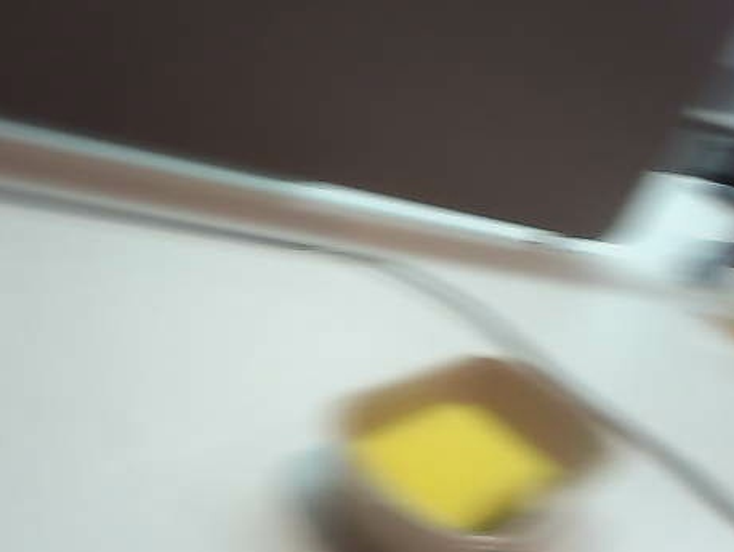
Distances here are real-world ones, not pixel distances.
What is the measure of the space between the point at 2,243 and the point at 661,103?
69.6 centimetres

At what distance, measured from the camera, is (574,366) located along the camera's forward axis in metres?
0.628

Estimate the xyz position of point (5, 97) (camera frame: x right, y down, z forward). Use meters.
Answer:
(-0.309, -0.153, 0.625)

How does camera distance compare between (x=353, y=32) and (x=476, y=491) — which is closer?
(x=476, y=491)

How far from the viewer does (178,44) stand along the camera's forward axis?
2.118 ft

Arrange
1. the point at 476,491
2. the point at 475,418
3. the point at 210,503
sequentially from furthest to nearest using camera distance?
the point at 475,418, the point at 476,491, the point at 210,503

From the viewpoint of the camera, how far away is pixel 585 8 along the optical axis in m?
0.744

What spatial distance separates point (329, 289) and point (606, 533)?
0.922 ft

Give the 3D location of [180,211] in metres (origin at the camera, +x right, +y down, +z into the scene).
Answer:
(-0.165, -0.057, 0.641)

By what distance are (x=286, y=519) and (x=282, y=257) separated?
31.1cm

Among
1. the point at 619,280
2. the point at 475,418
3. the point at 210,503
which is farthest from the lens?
the point at 619,280

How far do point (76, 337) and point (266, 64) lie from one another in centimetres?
35.5

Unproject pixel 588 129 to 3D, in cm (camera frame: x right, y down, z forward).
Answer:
(24.6, -16.3, 82.8)

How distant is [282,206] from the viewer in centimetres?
73.7

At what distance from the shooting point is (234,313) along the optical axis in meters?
0.510

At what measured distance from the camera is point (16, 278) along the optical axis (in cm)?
45.4

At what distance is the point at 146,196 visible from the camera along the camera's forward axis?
642 mm

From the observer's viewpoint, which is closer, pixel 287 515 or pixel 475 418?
pixel 287 515

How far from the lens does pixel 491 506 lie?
37.0cm

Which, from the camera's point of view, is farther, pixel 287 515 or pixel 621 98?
pixel 621 98

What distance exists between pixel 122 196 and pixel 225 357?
239 millimetres

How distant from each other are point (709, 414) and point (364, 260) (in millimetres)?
330

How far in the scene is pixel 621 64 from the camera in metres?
0.794
